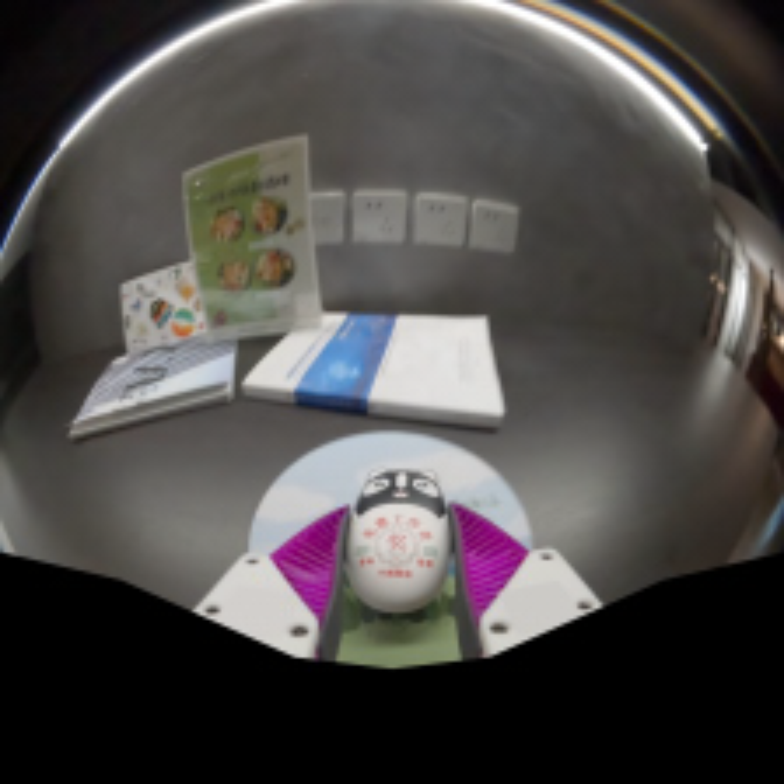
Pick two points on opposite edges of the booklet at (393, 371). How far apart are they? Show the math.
Real size ≈ 30.5 cm
Opposite edges: (253, 371), (495, 371)
Size in the image = 495 - 253 = 242 px
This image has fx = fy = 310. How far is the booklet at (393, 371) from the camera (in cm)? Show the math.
Depth = focal length * real size / size in the image = 310 * 30.5 / 242 = 39.1 cm
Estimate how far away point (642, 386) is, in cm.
40.5
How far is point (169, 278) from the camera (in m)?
0.428
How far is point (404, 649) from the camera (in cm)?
13.5
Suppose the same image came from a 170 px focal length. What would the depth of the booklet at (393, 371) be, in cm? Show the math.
Depth = focal length * real size / size in the image = 170 * 30.5 / 242 = 21.4 cm
